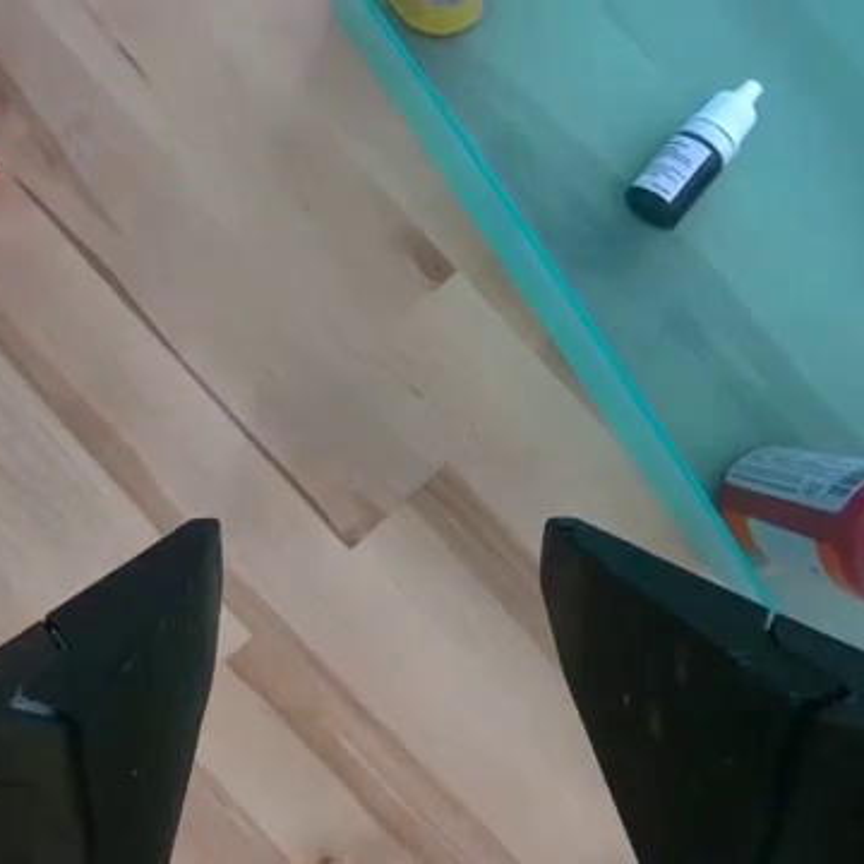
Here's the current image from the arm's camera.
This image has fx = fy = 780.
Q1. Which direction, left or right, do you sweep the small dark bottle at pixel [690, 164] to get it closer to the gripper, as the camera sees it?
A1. Left

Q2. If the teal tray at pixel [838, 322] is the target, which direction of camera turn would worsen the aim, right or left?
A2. Left

